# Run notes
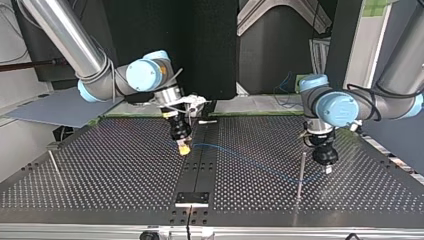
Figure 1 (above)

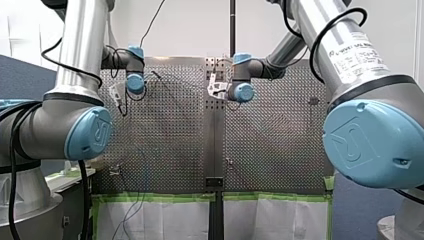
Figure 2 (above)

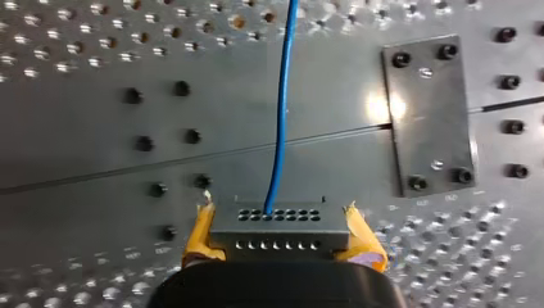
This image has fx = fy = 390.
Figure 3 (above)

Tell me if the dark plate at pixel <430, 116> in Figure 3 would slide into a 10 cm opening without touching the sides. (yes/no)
yes

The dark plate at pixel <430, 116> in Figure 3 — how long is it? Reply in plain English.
Roughly 10.0 cm at its longest.

